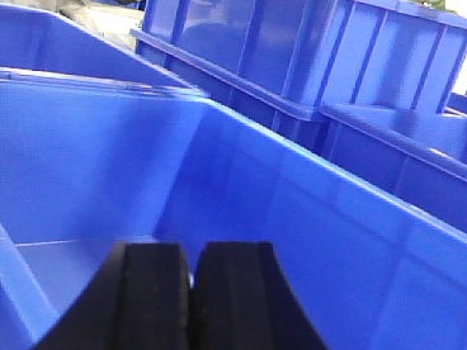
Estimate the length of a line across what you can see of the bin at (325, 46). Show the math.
Actual size: about 51.7 cm
Opposite edges: (147, 3), (454, 78)
Size in pixels = sqrt((454 - 147)^2 + (78 - 3)^2) = 316 px
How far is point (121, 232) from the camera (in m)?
0.671
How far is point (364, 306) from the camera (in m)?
0.498
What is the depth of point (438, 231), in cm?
45.6
